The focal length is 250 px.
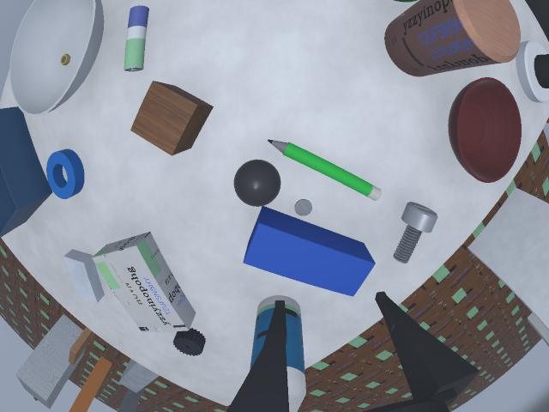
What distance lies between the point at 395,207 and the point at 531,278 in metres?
1.141

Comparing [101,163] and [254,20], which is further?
[101,163]

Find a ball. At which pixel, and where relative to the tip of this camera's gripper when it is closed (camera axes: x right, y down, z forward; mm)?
(257, 183), offset (-51, -81, 50)

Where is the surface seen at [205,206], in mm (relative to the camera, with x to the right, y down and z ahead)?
(-73, 0, 255)

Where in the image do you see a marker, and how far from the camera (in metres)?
(327, 168), 0.224 metres

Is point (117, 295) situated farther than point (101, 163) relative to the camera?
Yes

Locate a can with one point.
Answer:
(453, 35)

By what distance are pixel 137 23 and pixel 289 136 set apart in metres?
0.196

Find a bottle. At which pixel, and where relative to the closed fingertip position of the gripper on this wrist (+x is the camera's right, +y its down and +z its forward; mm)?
(292,346), offset (-20, 80, 72)

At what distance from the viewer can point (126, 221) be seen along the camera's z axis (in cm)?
26.6

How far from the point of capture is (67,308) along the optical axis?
0.345 m

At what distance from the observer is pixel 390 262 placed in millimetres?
274

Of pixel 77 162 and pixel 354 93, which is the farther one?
pixel 77 162

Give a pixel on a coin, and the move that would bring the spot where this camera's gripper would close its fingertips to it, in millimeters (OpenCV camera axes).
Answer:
[303,207], offset (-8, -61, 99)

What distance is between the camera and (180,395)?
175.8 centimetres

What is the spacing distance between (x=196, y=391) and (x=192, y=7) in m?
0.650

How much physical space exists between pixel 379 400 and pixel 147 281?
2.611 meters

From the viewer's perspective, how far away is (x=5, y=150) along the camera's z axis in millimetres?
180

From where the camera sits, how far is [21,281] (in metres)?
1.403

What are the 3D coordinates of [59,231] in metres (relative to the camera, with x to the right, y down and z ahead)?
(-0.333, 0.039, 0.278)

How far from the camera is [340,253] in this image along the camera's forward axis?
0.723 ft

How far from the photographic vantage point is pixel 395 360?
145.2 centimetres

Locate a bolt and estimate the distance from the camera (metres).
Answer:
[412, 233], 0.231 metres
